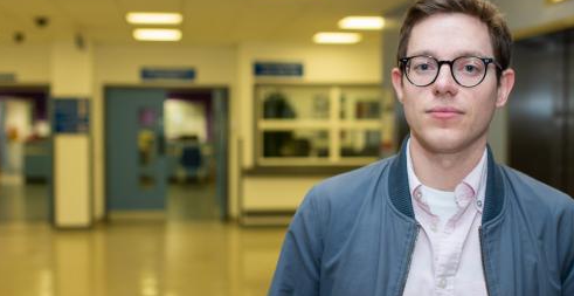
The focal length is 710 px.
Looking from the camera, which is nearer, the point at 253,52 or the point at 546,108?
the point at 546,108

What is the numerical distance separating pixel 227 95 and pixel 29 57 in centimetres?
336

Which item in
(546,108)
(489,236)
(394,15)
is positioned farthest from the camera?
(394,15)

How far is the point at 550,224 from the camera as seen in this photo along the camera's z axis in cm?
150

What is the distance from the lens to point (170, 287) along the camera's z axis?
7.26 m

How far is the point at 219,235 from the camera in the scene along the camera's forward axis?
10842 mm

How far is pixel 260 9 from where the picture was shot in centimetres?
850

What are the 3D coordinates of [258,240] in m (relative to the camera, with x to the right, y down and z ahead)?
(-0.41, 1.35, 10.37)

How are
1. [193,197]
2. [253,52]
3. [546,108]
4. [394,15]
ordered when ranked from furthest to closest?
[193,197] → [253,52] → [394,15] → [546,108]

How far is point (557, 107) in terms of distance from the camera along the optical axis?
5282 mm

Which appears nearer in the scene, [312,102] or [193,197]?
[312,102]

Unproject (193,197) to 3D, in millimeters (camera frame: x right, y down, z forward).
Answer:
(-2177, 1146, 16646)

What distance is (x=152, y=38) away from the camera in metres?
11.2

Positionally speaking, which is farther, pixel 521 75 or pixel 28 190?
pixel 28 190

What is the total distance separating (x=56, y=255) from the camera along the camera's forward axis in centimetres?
914

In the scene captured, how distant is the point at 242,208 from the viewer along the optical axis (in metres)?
11.7

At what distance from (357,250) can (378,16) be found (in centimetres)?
784

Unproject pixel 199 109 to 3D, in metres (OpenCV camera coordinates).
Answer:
(-2.81, -1.24, 22.95)

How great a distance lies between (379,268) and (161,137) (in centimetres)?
1151

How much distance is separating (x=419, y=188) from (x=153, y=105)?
37.4ft

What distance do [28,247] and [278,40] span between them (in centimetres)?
492

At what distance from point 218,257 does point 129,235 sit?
2.37 m

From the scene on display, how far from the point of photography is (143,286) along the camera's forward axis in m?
7.32
